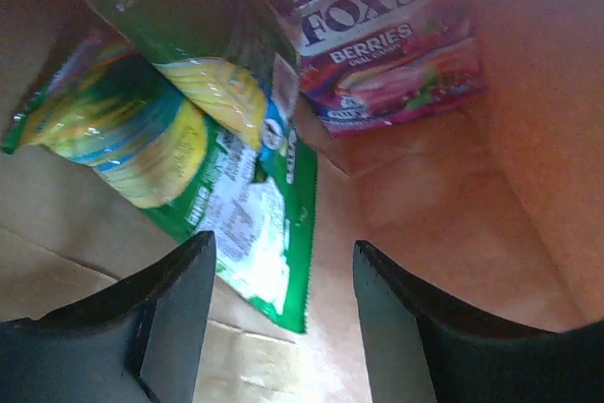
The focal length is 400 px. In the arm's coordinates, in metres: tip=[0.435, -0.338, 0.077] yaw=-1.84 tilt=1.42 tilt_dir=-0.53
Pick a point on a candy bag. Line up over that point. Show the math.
Candy bag: pixel (380, 41)
Where the gripper would land: (167, 261)
Gap right in the image ~ 0.078 m
Gap up in the image ~ 0.155 m
Image right, in the arm's axes = (cos(yaw), sin(yaw)) = (cos(-1.84), sin(-1.84)) = (-0.266, -0.964)
Image up, in the arm's axes = (-sin(yaw), cos(yaw)) = (0.964, -0.266)
Move = gap right * image right + gap up * image up = 0.078 * (-0.266, -0.964) + 0.155 * (0.964, -0.266) = (0.129, -0.116) m
Target = tip + move = (0.435, -0.338) + (0.129, -0.116) = (0.564, -0.454) m
Distance to move = sqrt(0.129**2 + (-0.116)**2) = 0.173 m
Lined up to begin with (within 0.02 m)? 0.173 >= 0.02, so no
